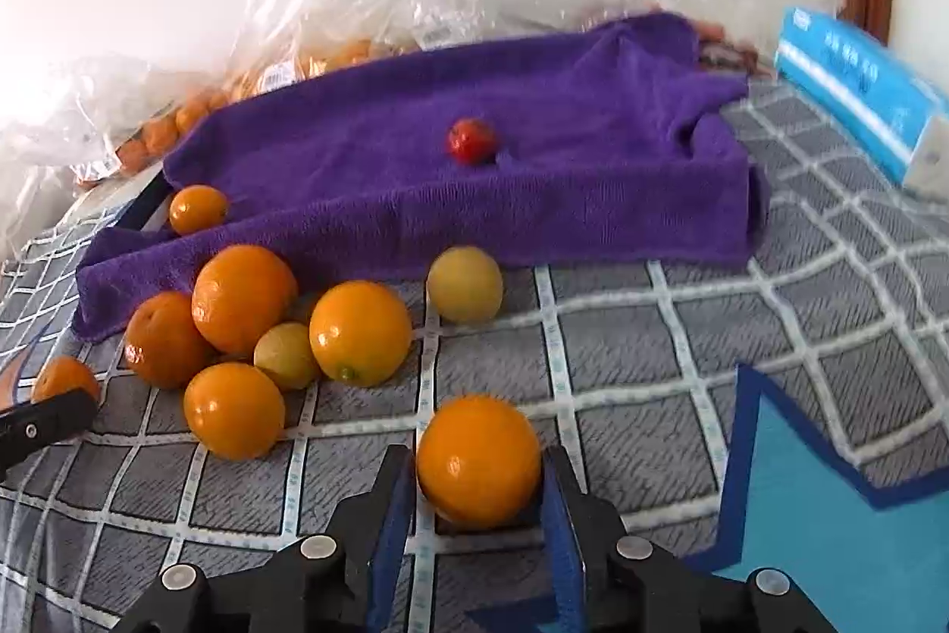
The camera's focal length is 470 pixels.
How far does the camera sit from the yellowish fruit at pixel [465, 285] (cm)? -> Approximately 15.2 cm
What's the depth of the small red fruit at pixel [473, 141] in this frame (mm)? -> Approximately 213 mm
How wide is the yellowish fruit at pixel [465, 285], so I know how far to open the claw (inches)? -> Approximately 1.0 in
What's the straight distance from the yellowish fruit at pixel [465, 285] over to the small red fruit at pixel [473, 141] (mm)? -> Approximately 100 mm
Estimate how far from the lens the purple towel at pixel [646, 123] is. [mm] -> Approximately 219 mm
